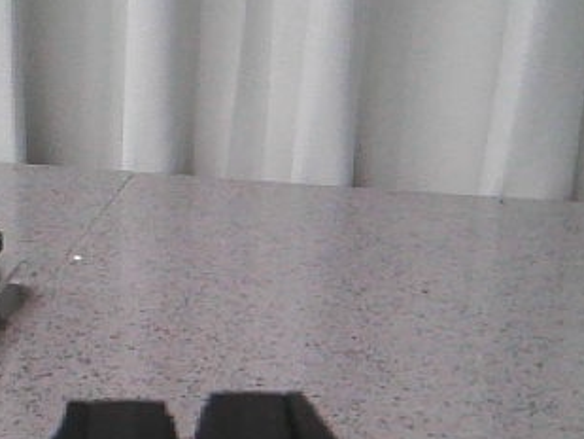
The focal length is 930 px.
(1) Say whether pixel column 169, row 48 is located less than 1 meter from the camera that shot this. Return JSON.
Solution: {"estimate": true}
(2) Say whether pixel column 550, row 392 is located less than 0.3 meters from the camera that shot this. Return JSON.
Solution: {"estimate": false}
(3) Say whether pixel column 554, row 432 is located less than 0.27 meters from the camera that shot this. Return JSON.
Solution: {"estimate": false}
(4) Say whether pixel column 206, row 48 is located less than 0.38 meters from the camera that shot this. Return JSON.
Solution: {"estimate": false}
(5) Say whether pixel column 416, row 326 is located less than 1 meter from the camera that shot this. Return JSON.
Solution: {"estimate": true}
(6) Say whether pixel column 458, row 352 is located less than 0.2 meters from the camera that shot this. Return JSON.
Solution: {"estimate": false}
